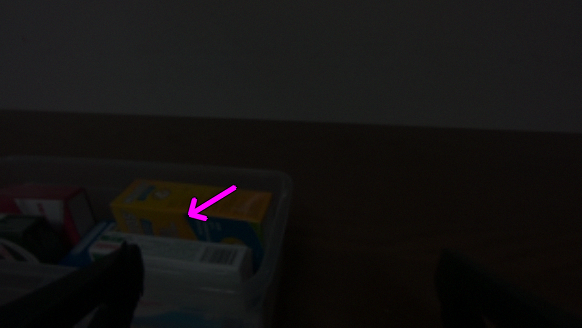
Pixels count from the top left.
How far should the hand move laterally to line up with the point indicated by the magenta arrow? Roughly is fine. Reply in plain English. About 8 centimetres left.
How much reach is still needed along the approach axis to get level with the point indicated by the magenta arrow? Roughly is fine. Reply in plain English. 13 centimetres or so.
